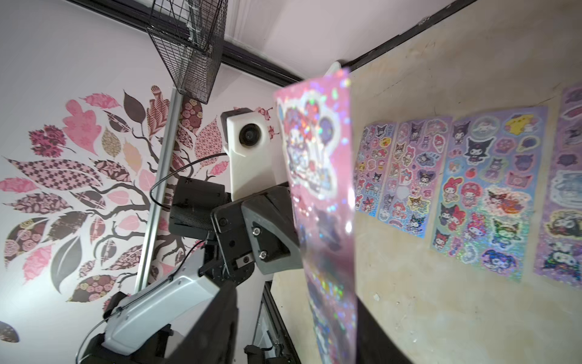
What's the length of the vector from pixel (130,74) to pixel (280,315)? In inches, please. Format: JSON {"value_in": 32.8}
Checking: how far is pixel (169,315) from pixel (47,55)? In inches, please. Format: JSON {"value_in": 27.8}
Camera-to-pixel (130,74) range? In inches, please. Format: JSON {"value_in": 23.9}
